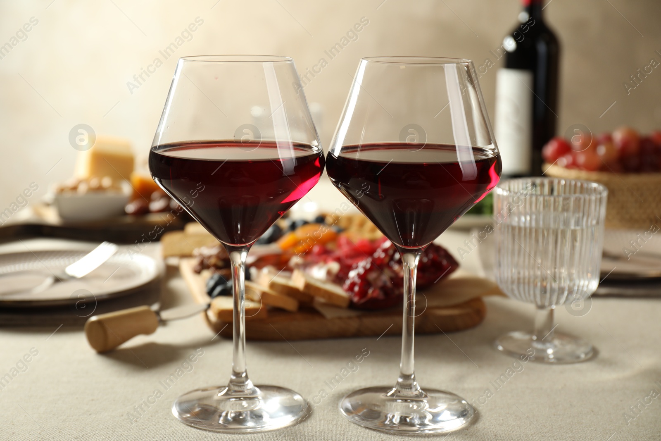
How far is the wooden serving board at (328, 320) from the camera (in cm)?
101.2
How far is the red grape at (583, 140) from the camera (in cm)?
149.9
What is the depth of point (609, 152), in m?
1.432
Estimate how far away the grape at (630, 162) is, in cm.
144.2
